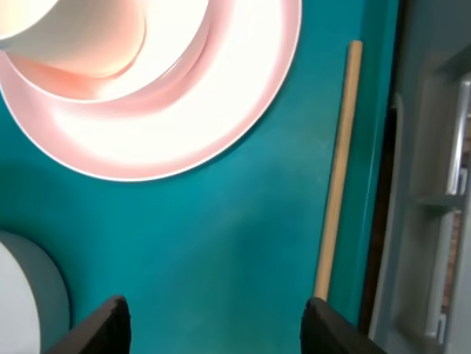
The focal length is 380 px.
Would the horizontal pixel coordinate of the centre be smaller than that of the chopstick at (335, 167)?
Yes.
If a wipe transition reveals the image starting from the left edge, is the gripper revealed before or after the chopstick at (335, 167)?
Before.
